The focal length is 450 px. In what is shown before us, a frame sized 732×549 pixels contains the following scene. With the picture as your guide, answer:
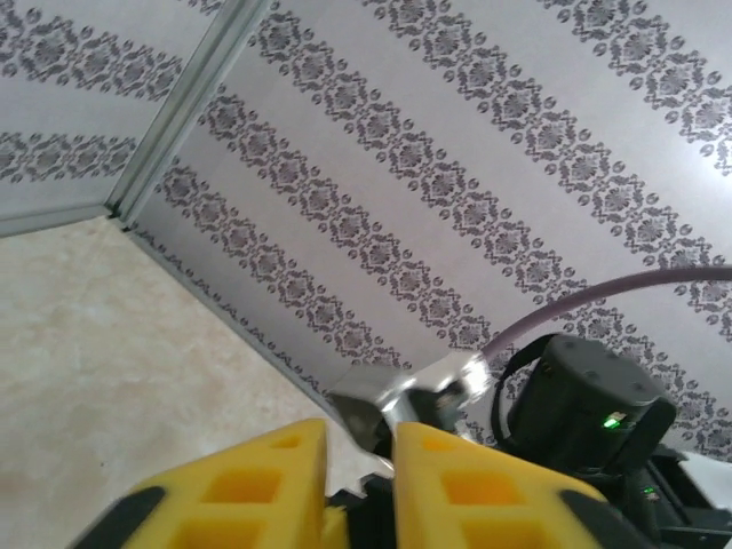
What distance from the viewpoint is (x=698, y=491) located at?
272 millimetres

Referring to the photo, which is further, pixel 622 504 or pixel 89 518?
pixel 89 518

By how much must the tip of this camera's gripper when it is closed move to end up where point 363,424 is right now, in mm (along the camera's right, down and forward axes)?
(1, 36, 121)

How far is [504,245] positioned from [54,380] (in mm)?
547

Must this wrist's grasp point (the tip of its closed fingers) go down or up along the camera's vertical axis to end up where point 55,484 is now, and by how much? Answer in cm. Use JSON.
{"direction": "down", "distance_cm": 12.8}

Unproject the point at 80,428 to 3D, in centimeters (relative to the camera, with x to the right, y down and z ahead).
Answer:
(-24.7, 13.3, 39.6)

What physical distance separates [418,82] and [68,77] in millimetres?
405

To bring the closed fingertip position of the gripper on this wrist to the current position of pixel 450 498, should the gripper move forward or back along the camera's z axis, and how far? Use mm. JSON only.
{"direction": "back", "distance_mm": 21}

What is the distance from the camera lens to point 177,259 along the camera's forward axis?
0.73 m

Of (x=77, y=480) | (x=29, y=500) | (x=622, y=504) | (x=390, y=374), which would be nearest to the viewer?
(x=390, y=374)

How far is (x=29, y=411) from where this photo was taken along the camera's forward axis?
378 mm

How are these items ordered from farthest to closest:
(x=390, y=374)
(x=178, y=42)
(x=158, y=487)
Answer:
1. (x=178, y=42)
2. (x=390, y=374)
3. (x=158, y=487)

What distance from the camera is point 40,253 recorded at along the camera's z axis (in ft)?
1.67

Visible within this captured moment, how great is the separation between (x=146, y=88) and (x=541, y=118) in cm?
51.2

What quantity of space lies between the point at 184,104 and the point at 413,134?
0.33 meters

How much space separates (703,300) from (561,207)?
226 mm

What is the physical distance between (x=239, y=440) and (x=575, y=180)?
525 millimetres

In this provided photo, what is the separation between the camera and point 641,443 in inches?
9.26

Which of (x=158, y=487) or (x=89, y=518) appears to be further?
(x=89, y=518)

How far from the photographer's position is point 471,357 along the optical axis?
21.4 centimetres

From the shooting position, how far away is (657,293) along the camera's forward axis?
0.60m

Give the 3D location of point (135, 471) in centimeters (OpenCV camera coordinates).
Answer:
(-20.1, 17.4, 40.2)

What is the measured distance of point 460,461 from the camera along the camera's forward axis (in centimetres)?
7.3

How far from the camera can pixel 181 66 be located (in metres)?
0.61

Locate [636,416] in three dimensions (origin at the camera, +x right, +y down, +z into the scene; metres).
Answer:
(0.137, 0.068, 0.219)

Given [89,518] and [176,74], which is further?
[176,74]

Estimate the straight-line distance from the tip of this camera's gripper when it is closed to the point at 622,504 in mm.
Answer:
225
